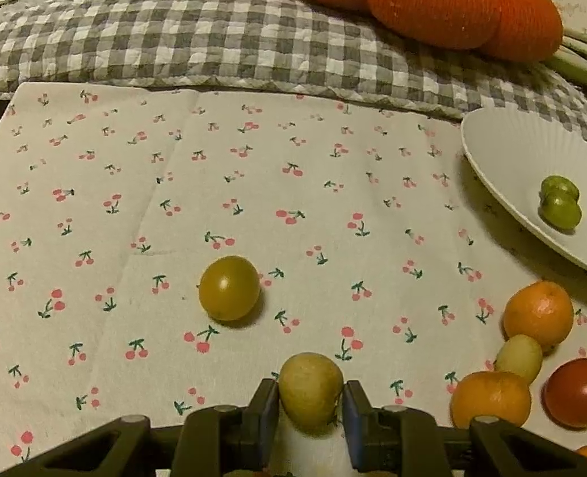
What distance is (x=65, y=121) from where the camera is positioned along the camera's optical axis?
0.314 m

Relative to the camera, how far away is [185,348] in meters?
0.183

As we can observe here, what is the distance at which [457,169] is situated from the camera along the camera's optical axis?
1.028 ft

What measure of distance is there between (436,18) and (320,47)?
0.356 ft

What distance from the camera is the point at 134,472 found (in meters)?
0.074

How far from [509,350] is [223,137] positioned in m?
0.239

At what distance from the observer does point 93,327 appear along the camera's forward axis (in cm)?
18.3

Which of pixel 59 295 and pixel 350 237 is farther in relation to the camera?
pixel 350 237

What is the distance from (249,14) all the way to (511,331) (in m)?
0.343

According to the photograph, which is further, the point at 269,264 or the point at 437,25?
the point at 437,25

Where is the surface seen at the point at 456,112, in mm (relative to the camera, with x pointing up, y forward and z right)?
(120, 360, 148)

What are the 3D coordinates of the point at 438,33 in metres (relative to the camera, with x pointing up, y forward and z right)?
(0.193, 0.341, 0.129)

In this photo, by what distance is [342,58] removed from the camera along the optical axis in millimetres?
356

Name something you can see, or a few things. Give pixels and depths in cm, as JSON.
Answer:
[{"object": "yellow-green fruit", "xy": [310, 392], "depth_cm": 13.6}, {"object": "cherry-print cloth", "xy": [90, 227], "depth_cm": 22.9}]

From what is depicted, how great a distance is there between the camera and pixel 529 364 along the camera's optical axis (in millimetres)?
173

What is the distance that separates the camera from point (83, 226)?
22.9 cm

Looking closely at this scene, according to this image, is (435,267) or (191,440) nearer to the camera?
(191,440)

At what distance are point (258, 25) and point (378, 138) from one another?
156mm
